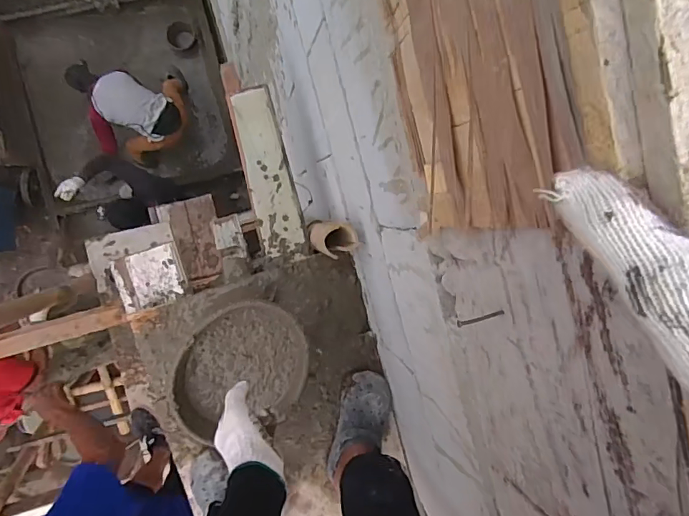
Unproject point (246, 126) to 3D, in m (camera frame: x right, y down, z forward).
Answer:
(-0.201, -0.267, 0.952)

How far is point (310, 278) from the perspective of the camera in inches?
39.85

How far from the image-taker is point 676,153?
195 mm

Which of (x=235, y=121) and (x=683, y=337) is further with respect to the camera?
(x=235, y=121)

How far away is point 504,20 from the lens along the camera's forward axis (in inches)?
11.47

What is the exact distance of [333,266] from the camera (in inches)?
40.33

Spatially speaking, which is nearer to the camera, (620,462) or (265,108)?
(620,462)

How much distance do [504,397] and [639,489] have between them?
0.145 meters

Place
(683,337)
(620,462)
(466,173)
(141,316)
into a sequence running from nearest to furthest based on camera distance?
(683,337), (620,462), (466,173), (141,316)

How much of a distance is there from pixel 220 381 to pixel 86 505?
15.64 inches

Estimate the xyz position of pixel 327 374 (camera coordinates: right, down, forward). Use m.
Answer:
(-0.039, 0.250, 1.036)

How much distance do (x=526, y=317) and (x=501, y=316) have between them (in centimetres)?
3.6

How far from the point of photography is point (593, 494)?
0.367m

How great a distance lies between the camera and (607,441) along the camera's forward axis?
0.333 metres

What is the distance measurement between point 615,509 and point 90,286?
2010 millimetres

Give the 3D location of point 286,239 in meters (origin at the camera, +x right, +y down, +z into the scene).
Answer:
(-0.124, -0.040, 0.999)

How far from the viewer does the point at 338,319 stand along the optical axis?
3.426ft

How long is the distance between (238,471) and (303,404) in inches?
18.91

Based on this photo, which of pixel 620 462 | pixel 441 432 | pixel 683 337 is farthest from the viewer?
pixel 441 432

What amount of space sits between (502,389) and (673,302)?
0.967 ft

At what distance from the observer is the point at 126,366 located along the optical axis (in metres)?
1.926

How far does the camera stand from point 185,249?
1944 mm
